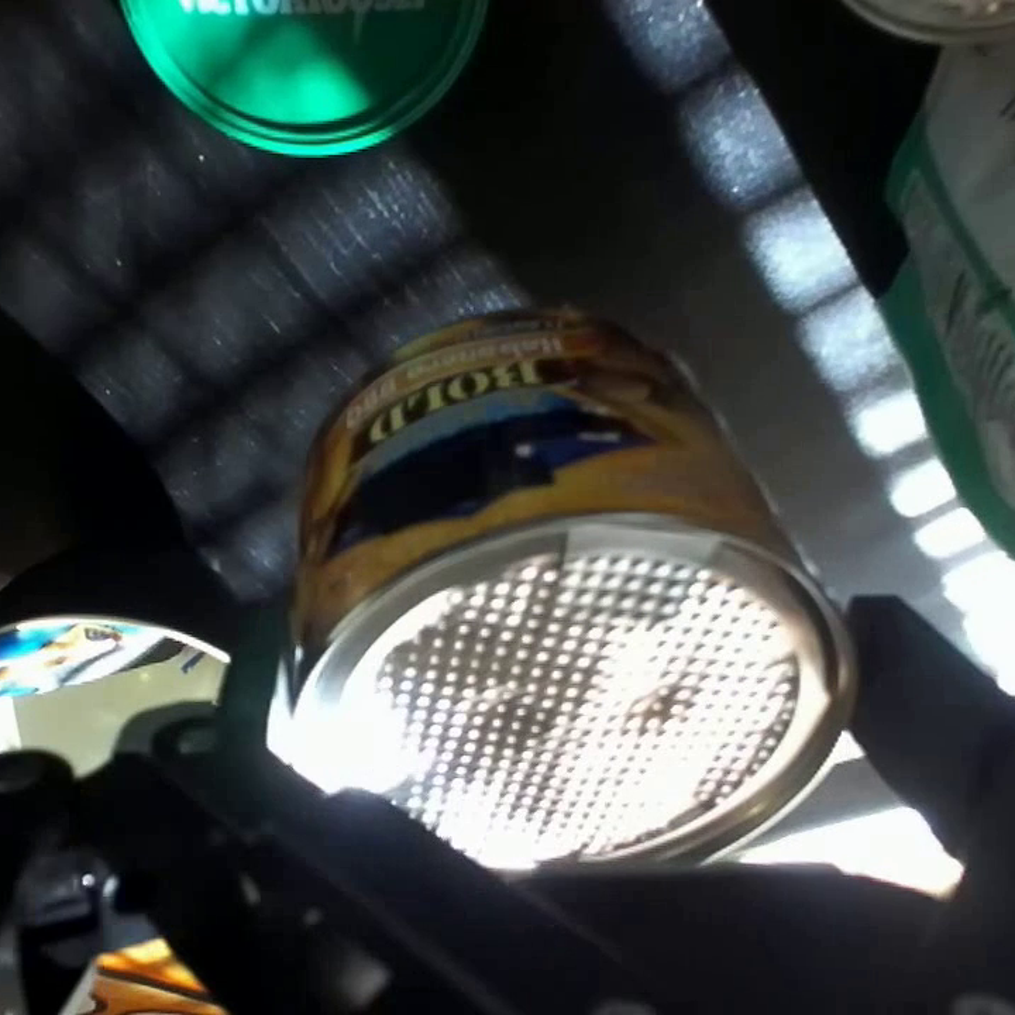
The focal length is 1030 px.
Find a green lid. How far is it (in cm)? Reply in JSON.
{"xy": [317, 69], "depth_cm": 25.8}
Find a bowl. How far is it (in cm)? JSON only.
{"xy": [113, 718], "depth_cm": 39.7}
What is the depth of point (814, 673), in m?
0.147
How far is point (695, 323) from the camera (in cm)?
32.1
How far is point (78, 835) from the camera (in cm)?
10.8
